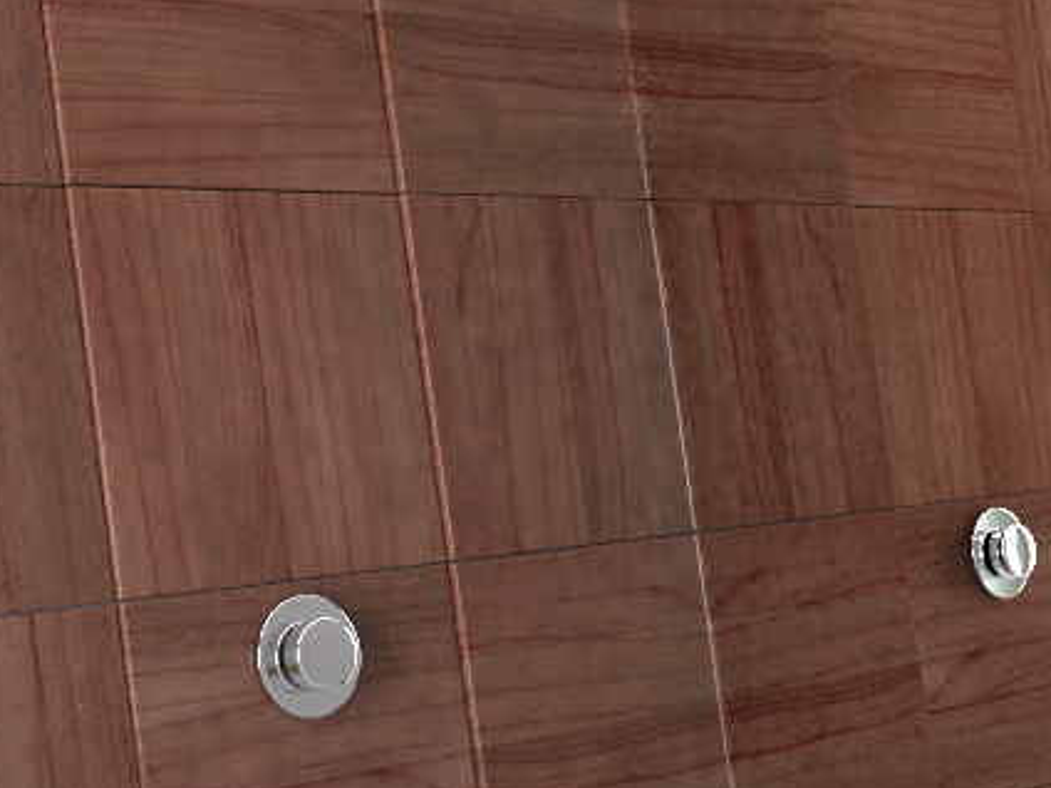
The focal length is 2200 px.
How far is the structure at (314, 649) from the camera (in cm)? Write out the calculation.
Opposite edges: (308, 594), (308, 718)
Physical size: about 9.8 cm
Size in pixels = 718 - 594 = 124 px
Distance = focal length * physical size / size in pixels = 2200 * 9.8 / 124 = 173.9 cm
